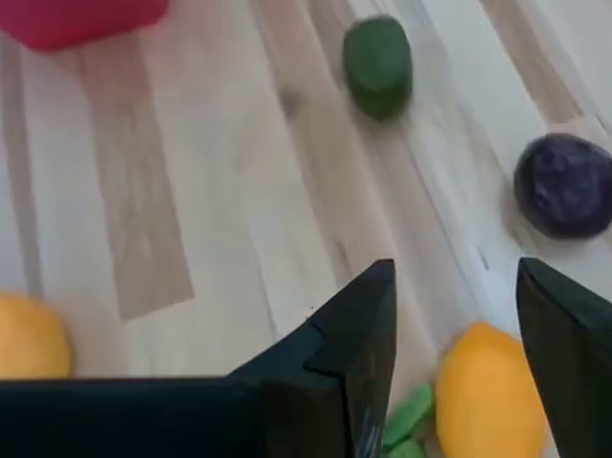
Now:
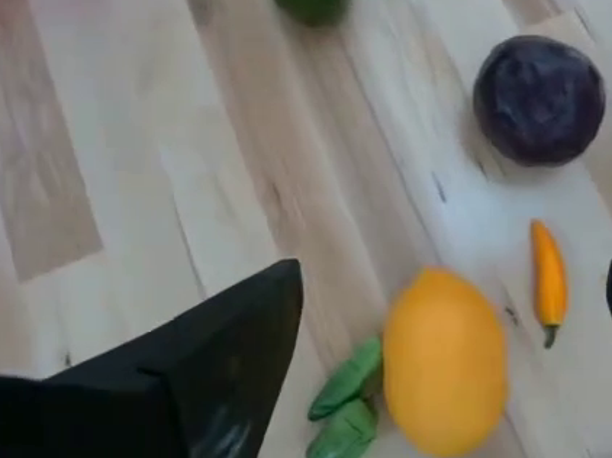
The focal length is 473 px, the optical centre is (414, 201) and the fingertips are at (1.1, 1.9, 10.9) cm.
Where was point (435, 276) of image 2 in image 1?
[483, 330]
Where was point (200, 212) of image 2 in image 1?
[278, 269]
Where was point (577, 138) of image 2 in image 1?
[601, 217]
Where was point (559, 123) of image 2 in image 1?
[586, 205]
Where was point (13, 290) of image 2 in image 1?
[116, 329]
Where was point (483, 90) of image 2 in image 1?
[522, 176]
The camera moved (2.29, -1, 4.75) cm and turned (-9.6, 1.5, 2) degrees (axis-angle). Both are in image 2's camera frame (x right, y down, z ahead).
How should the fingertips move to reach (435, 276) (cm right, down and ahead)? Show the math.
In image 1: (483, 330)
Lens distortion: small
With the camera's turn undone = (483, 330) rotated by (9.6, -1.5, -2) degrees = (471, 245)
Shift in x = 471 - 435 = 36 px
Pixels from centre = 471 - 414 = 57 px
Depth = (focal length × move right - pixels from centre × move ahead) / shift = (473 × 2.29 - 57 × 4.75) / 36 = (1083.17 - 270.75) / 36 = 812.42 / 36 = 22.6 cm
Right of the camera = (x - centre x) × depth / focal length = (435 - 414) × 22.6 / 473 = 1.0 cm
Down from the camera = (y - centre y) × depth / focal length = (276 - 201) × 22.6 / 473 = 3.6 cm
Offset = (right, down, depth) - fingertips = (1.0, 3.6, 22.6) - (1.1, 1.9, 10.9) = (-0.1, 1.7, 11.7) cm
Between the fingers? no
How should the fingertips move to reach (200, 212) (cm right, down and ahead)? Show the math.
In image 1: (278, 269)
Lens distortion: small
With the camera's turn undone = (278, 269) rotated by (9.6, -1.5, -2) degrees = (267, 194)
Shift in x = 267 - 200 = 67 px
Pixels from centre = 267 - 414 = -147 px
Depth = (focal length × move right - pixels from centre × move ahead) / shift = (473 × 2.29 - (-147) × 4.75) / 67 = (1083.17 - (-698.25)) / 67 = 1781.42 / 67 = 26.6 cm
Right of the camera = (x - centre x) × depth / focal length = (200 - 414) × 26.6 / 473 = -12.0 cm
Down from the camera = (y - centre y) × depth / focal length = (212 - 201) × 26.6 / 473 = 0.6 cm
Offset = (right, down, depth) - fingertips = (-12.0, 0.6, 26.6) - (1.1, 1.9, 10.9) = (-13.1, -1.3, 15.7) cm
Between the fingers? no
